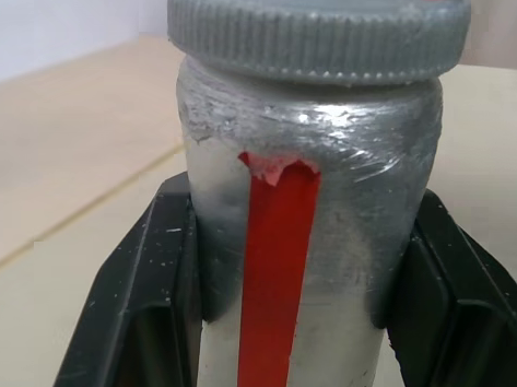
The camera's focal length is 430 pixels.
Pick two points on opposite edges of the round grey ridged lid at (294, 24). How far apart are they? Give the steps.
Real size ≈ 4.2 cm
Opposite edges: (167, 16), (464, 36)
Apparent size = √((464 - 167)² + (36 - 16)²) = 298 px
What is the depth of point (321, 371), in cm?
7.7
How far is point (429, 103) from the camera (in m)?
0.061
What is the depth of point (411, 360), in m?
0.070
